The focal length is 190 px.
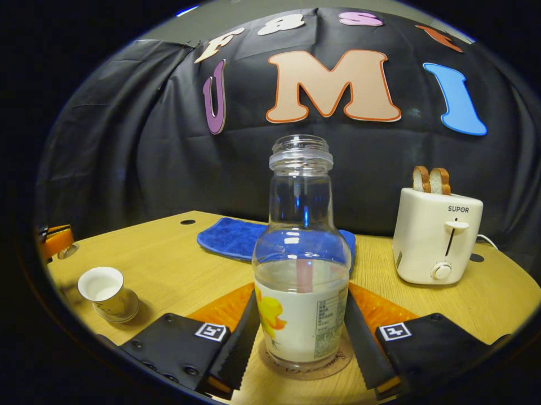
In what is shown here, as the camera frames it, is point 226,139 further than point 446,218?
Yes

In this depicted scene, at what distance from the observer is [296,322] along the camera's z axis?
0.277ft

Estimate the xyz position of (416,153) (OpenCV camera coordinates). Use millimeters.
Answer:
(352, -145, 318)

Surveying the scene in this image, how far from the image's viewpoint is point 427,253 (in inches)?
6.77

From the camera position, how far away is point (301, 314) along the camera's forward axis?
0.276 ft

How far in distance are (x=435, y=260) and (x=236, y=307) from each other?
0.868ft

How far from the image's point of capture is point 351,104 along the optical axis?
1.216 ft

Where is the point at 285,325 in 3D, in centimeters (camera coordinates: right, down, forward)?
(0.5, 8.6, 8.6)

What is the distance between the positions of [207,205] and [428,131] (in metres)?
0.804

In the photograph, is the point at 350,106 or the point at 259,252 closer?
the point at 259,252

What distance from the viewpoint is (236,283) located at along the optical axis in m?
0.260

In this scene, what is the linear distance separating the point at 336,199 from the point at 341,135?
0.638ft

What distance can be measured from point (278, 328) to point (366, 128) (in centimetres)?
47.8

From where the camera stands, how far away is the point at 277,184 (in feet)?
0.369

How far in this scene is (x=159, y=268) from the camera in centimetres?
28.7

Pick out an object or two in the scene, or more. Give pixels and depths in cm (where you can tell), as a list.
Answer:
- coaster (304,364)
- bottle (301,264): 9.2 cm

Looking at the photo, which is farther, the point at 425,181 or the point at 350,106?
the point at 350,106

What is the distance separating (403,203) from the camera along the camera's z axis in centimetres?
27.9
